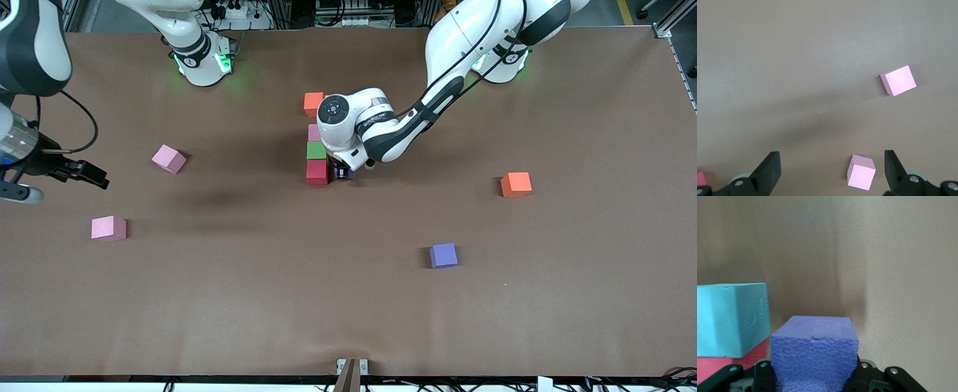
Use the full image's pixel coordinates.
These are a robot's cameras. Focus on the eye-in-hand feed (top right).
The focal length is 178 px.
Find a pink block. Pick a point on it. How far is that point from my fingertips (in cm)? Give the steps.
Where the fingertips would meet: at (832, 152), depth ≈ 16.4 cm
Pink block: at (861, 172), depth ≈ 46.1 cm
Ahead = object depth − fingertip depth = 46.1 − 16.4 = 29.7 cm
Right of the fingertips ≈ 5.7 cm
Down from the fingertips ≈ 16.1 cm
Total distance = √(ahead² + right² + down²) = √(29.7² + 5.7² + 16.1²) = 34.3 cm
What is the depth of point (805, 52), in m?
0.489
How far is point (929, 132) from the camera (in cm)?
51.6
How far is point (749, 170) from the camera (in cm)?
51.8
